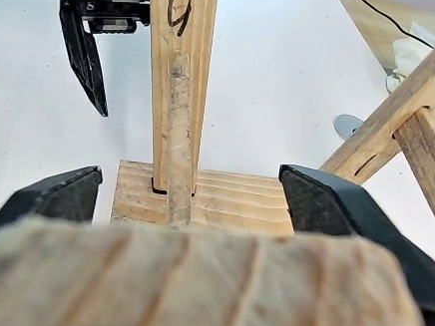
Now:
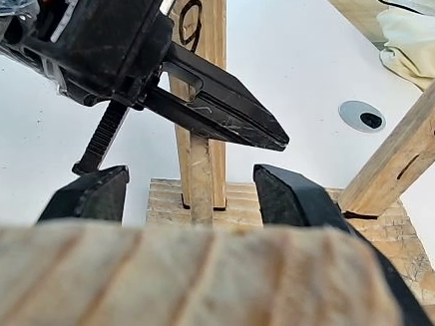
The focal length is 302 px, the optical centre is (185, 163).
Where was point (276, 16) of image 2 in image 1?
[299, 22]
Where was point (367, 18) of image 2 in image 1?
[385, 44]
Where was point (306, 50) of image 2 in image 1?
[319, 59]
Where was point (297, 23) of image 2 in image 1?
[317, 33]
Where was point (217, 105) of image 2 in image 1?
moved
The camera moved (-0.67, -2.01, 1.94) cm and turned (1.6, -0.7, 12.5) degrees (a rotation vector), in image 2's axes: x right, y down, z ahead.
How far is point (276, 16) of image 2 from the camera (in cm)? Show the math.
In image 1: (299, 22)
Lens distortion: small
With the camera's turn undone = (299, 22) rotated by (-1.6, 0.7, -12.5) degrees = (270, 10)
Shift in x = 270 − 276 = -6 px, too small to triangulate
Estimated depth ≈ 51.8 cm
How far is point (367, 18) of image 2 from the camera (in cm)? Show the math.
In image 1: (385, 44)
Lens distortion: small
With the camera's turn undone = (385, 44) rotated by (-1.6, 0.7, -12.5) degrees = (358, 12)
Shift in x = 358 − 367 = -9 px, too small to triangulate
Estimated depth ≈ 53.8 cm
